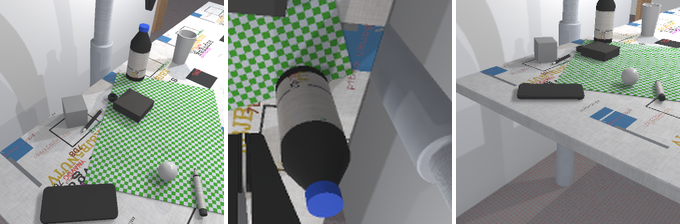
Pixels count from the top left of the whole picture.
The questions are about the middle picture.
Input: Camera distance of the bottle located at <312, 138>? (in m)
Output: 0.339 m
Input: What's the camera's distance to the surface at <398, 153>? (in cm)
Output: 120.8 cm
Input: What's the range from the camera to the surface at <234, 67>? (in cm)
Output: 42.4 cm
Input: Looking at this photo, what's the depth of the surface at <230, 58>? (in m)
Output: 0.416 m
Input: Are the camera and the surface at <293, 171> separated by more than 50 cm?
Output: nope
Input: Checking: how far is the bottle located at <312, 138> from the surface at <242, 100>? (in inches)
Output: 6.0 in
